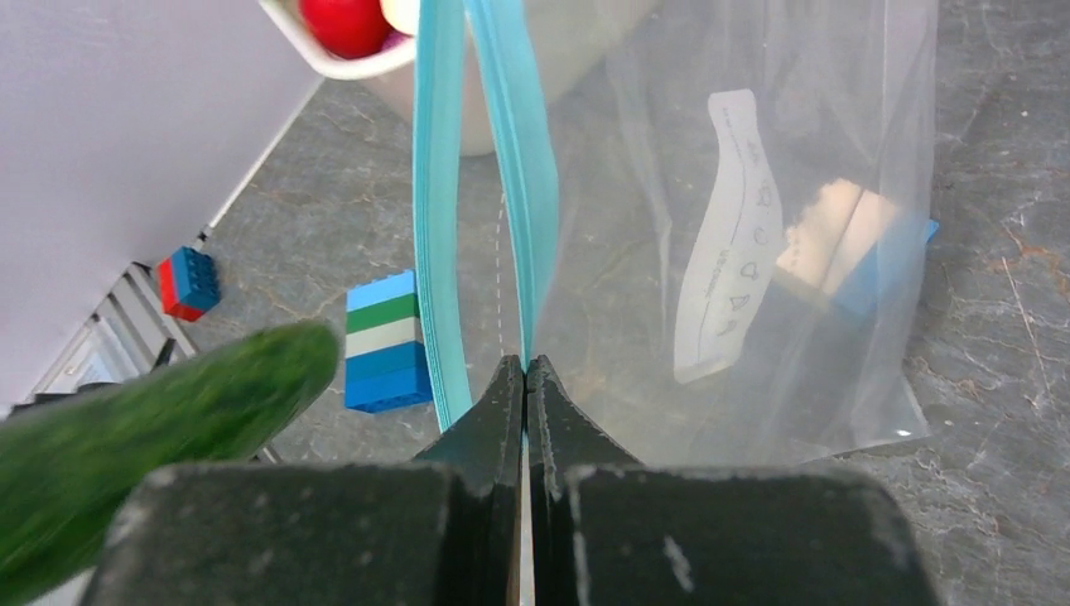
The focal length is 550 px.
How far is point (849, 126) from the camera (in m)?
0.351
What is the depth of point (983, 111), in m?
0.326
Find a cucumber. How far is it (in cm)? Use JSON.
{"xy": [202, 410], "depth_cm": 10.2}
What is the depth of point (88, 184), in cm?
56.0
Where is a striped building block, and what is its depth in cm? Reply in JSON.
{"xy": [388, 379], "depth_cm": 39.6}
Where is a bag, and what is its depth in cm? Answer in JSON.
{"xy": [700, 264], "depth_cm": 34.7}
